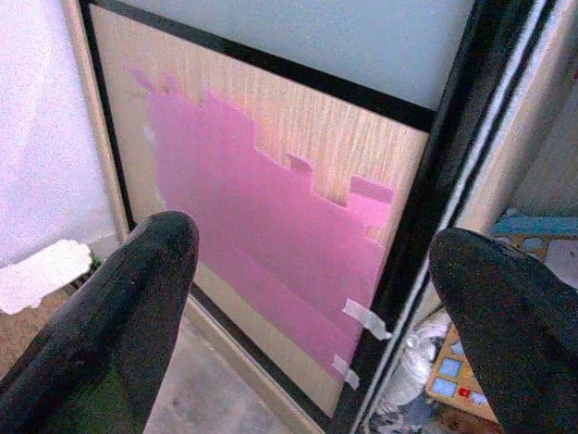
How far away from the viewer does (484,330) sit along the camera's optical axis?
78 millimetres

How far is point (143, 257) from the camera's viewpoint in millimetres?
73

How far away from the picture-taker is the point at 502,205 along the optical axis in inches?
30.10

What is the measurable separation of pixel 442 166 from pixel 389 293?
0.18 metres

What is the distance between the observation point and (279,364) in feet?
2.55

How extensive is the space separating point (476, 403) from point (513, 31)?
0.50 meters

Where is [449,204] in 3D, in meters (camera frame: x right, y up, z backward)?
(0.162, 0.013, -0.379)

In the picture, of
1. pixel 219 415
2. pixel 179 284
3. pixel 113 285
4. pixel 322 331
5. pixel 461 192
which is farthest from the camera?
pixel 219 415

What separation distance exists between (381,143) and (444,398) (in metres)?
0.42

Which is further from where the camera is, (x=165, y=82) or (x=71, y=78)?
(x=71, y=78)

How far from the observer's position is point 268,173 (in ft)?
1.82

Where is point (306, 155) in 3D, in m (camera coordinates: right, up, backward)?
(0.023, 0.077, -0.486)

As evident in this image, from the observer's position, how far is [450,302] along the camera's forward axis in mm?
92

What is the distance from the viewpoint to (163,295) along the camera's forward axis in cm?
7.5

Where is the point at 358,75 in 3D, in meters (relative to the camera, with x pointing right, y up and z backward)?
(0.073, 0.148, -0.396)

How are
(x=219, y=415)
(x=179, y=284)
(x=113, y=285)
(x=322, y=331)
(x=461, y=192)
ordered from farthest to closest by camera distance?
(x=219, y=415)
(x=322, y=331)
(x=461, y=192)
(x=179, y=284)
(x=113, y=285)

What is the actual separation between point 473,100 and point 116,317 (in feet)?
1.12

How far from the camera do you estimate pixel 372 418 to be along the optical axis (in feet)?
2.29

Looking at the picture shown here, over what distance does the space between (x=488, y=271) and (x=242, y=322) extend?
0.80 metres

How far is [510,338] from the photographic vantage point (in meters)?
0.07

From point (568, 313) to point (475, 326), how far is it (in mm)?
22

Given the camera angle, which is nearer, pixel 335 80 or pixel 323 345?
pixel 335 80

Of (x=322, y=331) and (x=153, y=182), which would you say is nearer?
(x=322, y=331)
